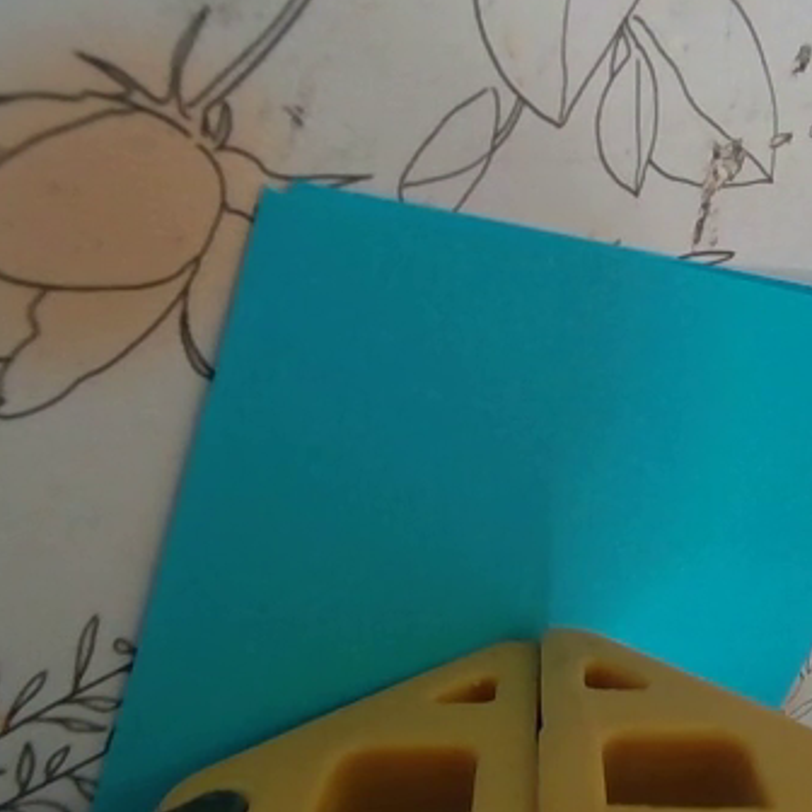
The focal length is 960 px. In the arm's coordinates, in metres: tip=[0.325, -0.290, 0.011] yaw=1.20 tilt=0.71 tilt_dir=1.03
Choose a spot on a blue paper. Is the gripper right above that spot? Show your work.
Blue paper: pixel (484, 431)
Spot straight below the gripper: (527, 672)
Offset right in the picture ~ -0.005 m
Offset up in the picture ~ 0.034 m
Picture right, in the arm's axes = (cos(yaw), sin(yaw)) = (cos(1.20), sin(1.20)) = (0.362, 0.932)
Picture up, in the arm's axes = (-sin(yaw), cos(yaw)) = (-0.932, 0.362)
Move = offset right * picture right + offset up * picture up = -0.005 * (0.362, 0.932) + 0.034 * (-0.932, 0.362) = (-0.033, 0.008) m
New position = tip + move = (0.325, -0.290) + (-0.033, 0.008) = (0.292, -0.282) m
Length of the move = sqrt((-0.033)**2 + 0.008**2) = 0.034 m
Lined up (within 0.02 m)? 0.034 >= 0.02, so no
